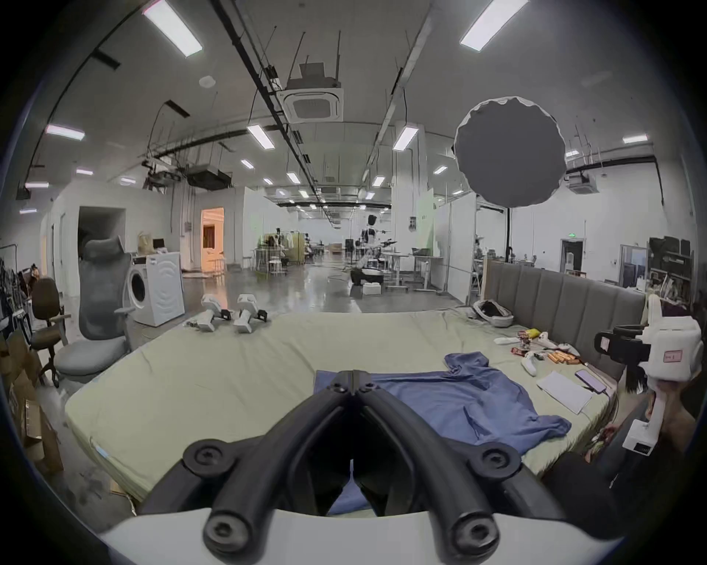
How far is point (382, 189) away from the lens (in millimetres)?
7178

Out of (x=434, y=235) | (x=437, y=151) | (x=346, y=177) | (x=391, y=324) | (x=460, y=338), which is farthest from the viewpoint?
(x=346, y=177)

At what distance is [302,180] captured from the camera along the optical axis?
7127 millimetres

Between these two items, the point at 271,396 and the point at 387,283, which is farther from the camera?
the point at 387,283

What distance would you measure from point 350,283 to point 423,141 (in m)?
5.115

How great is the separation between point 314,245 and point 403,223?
10.281 ft

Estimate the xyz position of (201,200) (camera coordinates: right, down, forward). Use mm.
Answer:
(-5358, -2954, 5760)

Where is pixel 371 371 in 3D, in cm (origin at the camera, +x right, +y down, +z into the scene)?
(6.0, 29.2, 65.2)

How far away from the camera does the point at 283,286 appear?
171.54 inches

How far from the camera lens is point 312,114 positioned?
2.785 meters

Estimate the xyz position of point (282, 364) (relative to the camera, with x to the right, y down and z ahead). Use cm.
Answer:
(-24.8, 28.1, 66.7)

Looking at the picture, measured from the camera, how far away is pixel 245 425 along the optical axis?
376 mm

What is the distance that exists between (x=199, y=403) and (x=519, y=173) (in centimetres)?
195.2

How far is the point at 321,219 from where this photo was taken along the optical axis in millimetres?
7254

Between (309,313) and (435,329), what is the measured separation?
724 millimetres

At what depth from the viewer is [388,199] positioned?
7226 mm

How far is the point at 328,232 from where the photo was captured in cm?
732.1

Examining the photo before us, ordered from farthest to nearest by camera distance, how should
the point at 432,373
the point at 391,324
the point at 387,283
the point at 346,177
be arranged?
the point at 346,177, the point at 387,283, the point at 391,324, the point at 432,373

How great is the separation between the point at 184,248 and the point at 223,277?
2207 millimetres

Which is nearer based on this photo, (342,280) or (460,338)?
(460,338)

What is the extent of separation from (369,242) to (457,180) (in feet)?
16.597

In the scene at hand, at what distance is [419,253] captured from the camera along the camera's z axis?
404.0 centimetres

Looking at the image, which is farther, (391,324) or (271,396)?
(391,324)
